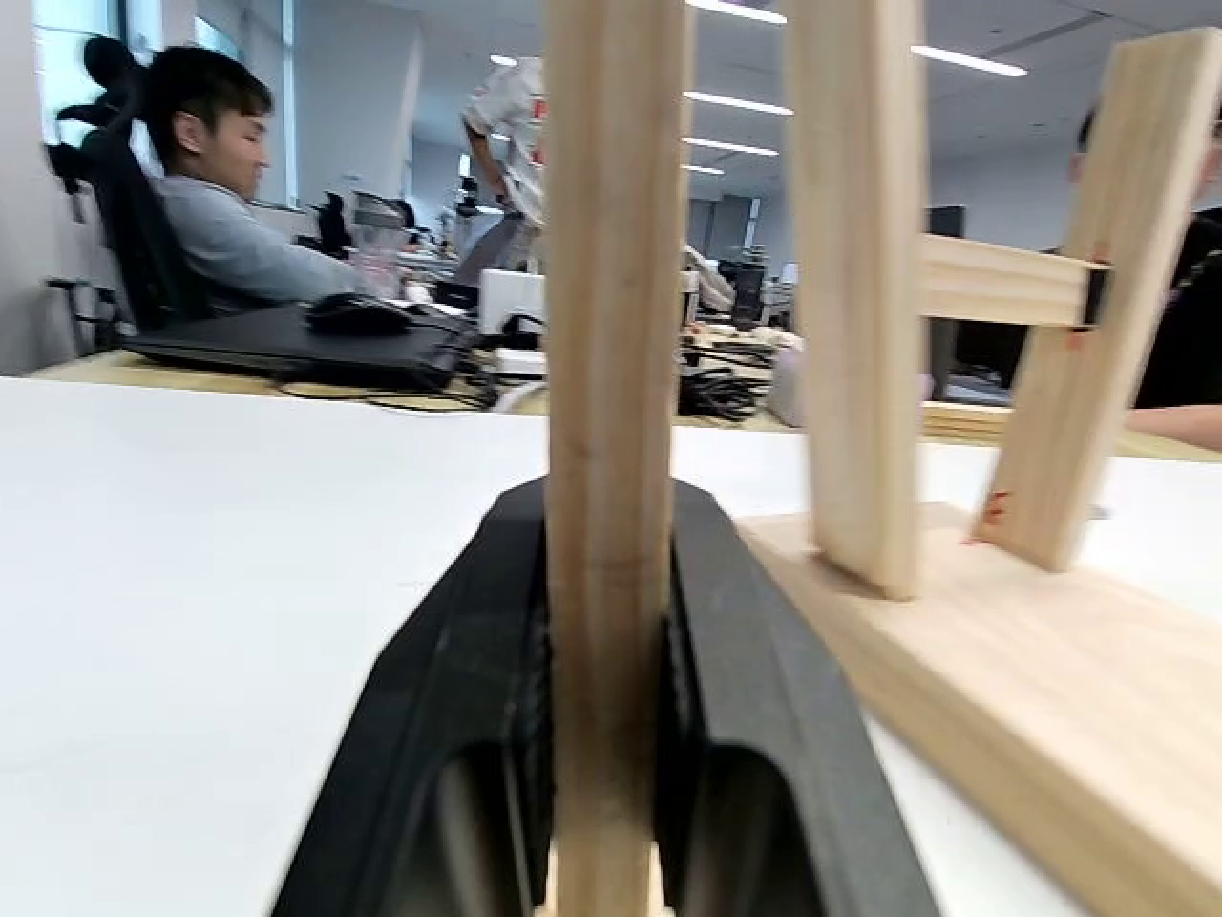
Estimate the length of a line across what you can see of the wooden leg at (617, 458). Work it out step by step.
Actual size ≈ 1.2 cm
Edge pixels: (550, 458), (667, 458)
Apparent size = 667 - 550 = 117 px
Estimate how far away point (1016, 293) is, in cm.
21.0
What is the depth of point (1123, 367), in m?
0.23
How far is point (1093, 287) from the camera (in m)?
0.22
